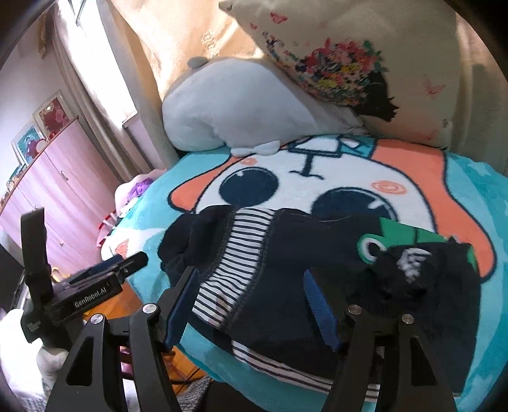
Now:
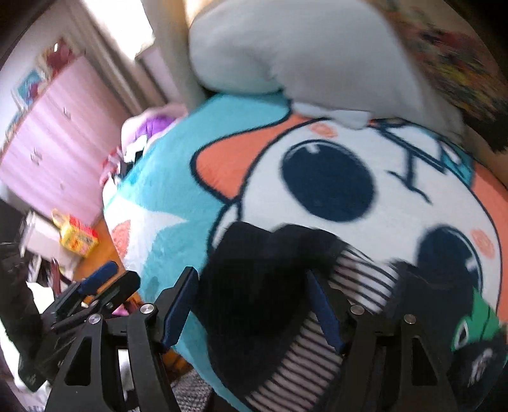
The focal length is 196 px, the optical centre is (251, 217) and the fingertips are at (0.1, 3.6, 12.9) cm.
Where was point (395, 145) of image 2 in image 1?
[298, 154]
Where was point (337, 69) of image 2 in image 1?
[248, 118]
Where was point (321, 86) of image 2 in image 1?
[243, 133]
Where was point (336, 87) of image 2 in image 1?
[251, 131]
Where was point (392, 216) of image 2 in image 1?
[289, 194]
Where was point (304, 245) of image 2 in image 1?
[217, 213]
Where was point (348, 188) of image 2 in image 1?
[259, 188]
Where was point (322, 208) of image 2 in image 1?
[241, 203]
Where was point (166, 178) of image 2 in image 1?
[153, 209]
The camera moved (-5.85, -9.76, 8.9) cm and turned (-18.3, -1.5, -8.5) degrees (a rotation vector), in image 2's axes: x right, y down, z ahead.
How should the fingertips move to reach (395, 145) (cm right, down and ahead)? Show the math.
Match in image 1: (298, 154)
Lens distortion: too large to triangulate
Depth ~ 16.7 cm
Right of the camera ~ 16.5 cm
Down from the camera ~ -8.3 cm
From the fingertips = (right, down, depth) - fingertips = (16.5, -8.3, 16.7) - (0.1, 3.6, 12.9) = (16.4, -11.9, 3.8) cm
Between the fingers? no
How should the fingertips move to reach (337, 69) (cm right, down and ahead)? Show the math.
Match in image 1: (248, 118)
Lens distortion: too large to triangulate
Depth ~ 14.9 cm
Right of the camera ~ 9.4 cm
Down from the camera ~ -16.0 cm
From the fingertips = (right, down, depth) - fingertips = (9.4, -16.0, 14.9) - (0.1, 3.6, 12.9) = (9.3, -19.6, 2.0) cm
Between the fingers? no
